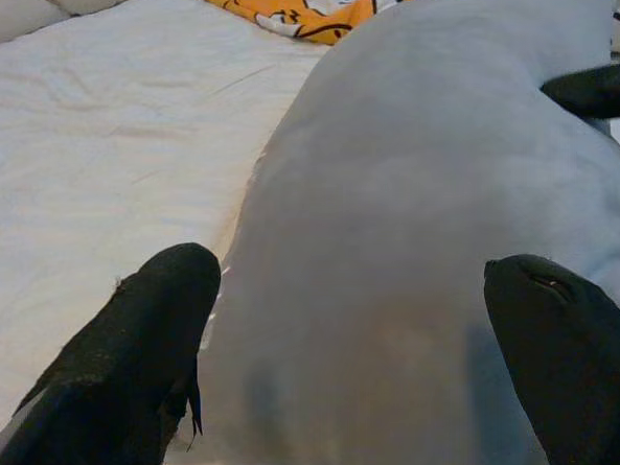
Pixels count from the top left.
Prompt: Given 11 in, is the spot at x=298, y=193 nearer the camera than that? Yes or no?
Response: yes

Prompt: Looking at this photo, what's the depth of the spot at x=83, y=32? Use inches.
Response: around 32.1 in

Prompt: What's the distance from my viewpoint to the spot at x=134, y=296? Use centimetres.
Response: around 7.5 cm

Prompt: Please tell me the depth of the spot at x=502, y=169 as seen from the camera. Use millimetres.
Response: around 161 mm

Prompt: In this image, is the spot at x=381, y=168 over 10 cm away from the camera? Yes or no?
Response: yes

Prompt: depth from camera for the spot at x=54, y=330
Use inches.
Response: around 12.8 in

